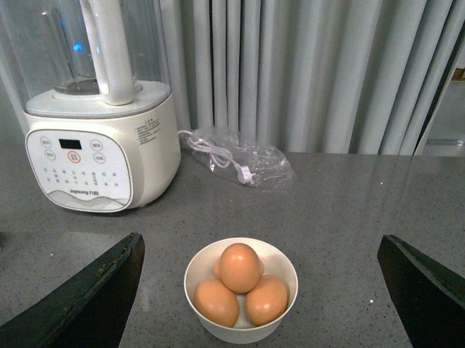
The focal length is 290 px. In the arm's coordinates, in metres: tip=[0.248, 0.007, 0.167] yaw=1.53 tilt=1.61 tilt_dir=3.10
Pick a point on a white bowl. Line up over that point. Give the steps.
White bowl: pixel (278, 266)
Going straight down, the gripper lands: below the picture
Gap right in the picture: about 0.038 m
Gap up in the picture: about 0.166 m
Picture right, in the arm's axes = (cos(yaw), sin(yaw)) = (cos(1.53), sin(1.53)) = (0.041, 0.999)
Picture up, in the arm's axes = (-sin(yaw), cos(yaw)) = (-0.999, 0.041)
Move = gap right * picture right + gap up * picture up = 0.038 * (0.041, 0.999) + 0.166 * (-0.999, 0.041) = (-0.164, 0.045) m
New position = tip + move = (0.248, 0.007) + (-0.164, 0.045) = (0.084, 0.052) m
Distance to move = sqrt((-0.164)^2 + 0.045^2) = 0.170 m
Lined up before moving (within 0.02 m)? 0.170 >= 0.02, so no
